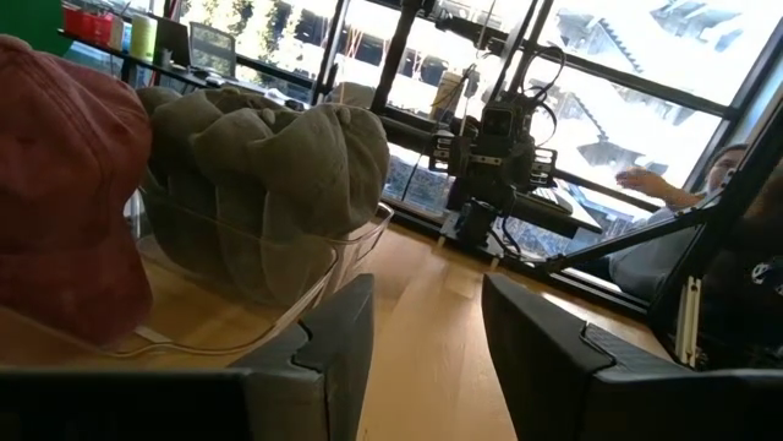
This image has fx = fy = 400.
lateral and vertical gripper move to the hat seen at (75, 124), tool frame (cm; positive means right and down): (-22.1, -3.0)
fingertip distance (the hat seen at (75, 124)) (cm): 27.8
